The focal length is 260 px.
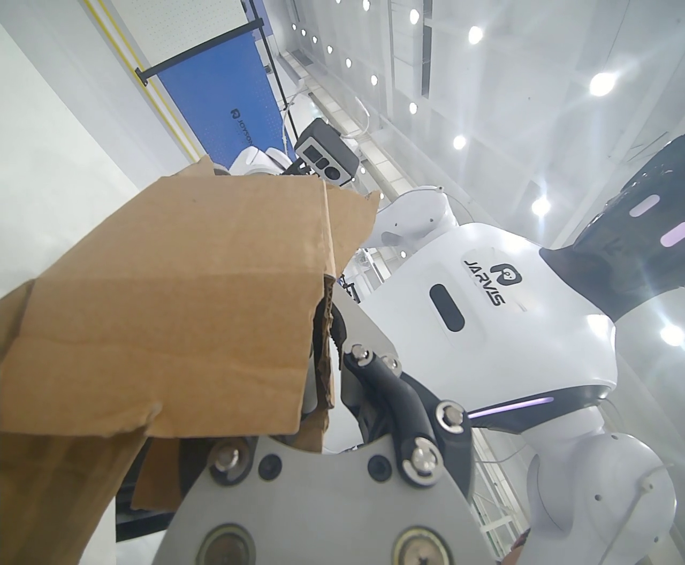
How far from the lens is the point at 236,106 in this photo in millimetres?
2418

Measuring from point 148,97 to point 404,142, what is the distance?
490.9 cm

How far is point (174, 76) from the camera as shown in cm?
212.7

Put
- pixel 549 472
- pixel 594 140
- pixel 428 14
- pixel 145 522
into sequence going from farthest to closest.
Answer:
pixel 428 14 > pixel 594 140 > pixel 145 522 > pixel 549 472

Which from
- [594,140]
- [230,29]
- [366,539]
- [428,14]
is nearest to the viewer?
[366,539]

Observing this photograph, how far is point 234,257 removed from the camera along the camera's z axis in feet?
0.22

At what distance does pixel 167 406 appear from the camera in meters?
0.06

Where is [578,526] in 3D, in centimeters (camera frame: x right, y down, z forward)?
(24.9, 23.6, 21.6)

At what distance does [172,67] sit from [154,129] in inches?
21.82

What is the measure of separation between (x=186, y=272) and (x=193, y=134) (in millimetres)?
3190

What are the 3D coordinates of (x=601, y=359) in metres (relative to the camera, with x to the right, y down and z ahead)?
(0.308, 0.082, 0.265)

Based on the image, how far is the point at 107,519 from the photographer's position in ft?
0.79

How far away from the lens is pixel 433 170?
5.19 metres

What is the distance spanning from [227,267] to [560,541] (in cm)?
39.6

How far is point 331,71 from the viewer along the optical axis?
594.1 centimetres

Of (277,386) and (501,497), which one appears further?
(501,497)

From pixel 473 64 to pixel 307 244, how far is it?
17.537ft

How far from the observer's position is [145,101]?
2117 millimetres

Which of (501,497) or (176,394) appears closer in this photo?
(176,394)

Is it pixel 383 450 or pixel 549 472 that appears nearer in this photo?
pixel 383 450

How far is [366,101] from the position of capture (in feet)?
19.03

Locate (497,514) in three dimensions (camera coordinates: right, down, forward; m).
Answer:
(2.894, 3.868, 4.000)

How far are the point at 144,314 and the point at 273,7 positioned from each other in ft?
24.84
